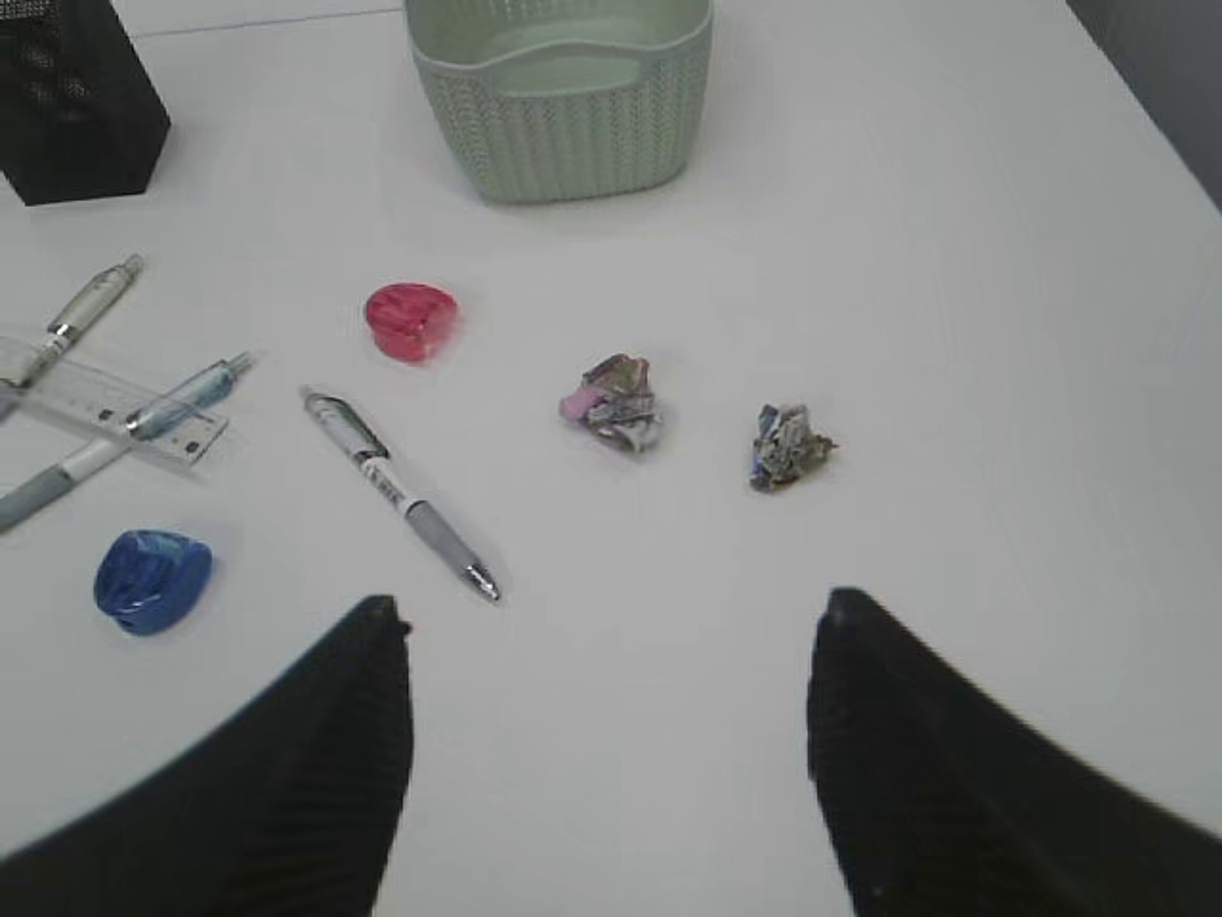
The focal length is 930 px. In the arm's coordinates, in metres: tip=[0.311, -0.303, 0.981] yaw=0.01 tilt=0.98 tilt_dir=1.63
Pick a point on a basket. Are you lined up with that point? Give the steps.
Basket: at (566, 100)
Going straight down, the gripper lands at: (645, 849)
Gap right in the picture ≈ -0.024 m
Gap up in the picture ≈ 0.319 m
Picture right, in the arm's axes = (cos(yaw), sin(yaw)) = (cos(0.01), sin(0.01)) = (1.000, 0.010)
Picture up, in the arm's axes = (-sin(yaw), cos(yaw)) = (-0.010, 1.000)
Move = gap right * picture right + gap up * picture up = -0.024 * (1.000, 0.010) + 0.319 * (-0.010, 1.000) = (-0.027, 0.319) m
New position = tip + move = (0.311, -0.303) + (-0.027, 0.319) = (0.284, 0.016) m
Length of the move = sqrt((-0.027)^2 + 0.319^2) = 0.320 m
Lined up (within 0.02 m)? 0.320 >= 0.02, so no
